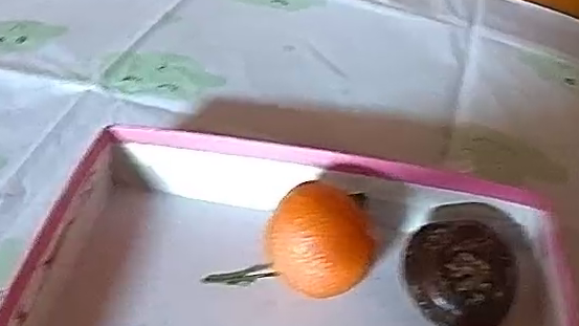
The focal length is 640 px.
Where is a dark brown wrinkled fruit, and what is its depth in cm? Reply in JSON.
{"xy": [460, 275], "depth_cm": 21.9}
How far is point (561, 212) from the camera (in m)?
0.287
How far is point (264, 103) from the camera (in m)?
0.318
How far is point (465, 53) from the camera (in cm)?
37.7
